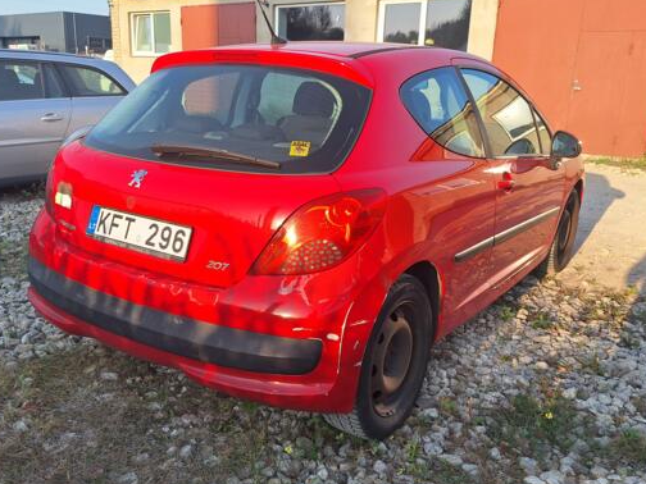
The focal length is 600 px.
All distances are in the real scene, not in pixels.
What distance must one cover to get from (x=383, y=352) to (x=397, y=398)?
0.33 meters

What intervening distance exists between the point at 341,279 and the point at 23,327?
7.49 ft

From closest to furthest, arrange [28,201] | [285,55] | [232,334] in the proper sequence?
[232,334]
[285,55]
[28,201]

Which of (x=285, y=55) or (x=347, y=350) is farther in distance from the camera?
(x=285, y=55)

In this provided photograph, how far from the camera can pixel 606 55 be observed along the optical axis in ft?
32.7

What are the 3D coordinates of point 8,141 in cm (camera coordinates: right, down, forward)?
(-307, -98, 585)

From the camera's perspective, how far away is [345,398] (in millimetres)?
2244

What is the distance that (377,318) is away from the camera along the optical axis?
2.27m

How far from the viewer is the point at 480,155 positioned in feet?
10.00

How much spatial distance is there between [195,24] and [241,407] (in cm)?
1463

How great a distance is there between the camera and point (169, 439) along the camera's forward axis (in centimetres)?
255

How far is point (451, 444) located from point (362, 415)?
1.68ft

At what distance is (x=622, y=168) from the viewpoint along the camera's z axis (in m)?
9.75

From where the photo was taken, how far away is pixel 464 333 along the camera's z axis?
369 cm

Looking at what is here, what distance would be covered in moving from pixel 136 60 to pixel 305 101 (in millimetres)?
16818

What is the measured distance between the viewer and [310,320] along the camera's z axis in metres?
2.09

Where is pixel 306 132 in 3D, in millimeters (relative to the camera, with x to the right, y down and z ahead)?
(-64, -436, 2393)

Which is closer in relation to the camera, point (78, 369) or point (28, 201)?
point (78, 369)

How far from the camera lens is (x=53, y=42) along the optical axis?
148 ft

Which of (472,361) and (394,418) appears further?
(472,361)

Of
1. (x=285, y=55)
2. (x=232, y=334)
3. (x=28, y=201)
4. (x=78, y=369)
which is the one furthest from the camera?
(x=28, y=201)

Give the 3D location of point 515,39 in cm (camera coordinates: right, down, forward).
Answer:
(345, -364, 1080)

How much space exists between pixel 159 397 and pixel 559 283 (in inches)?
127
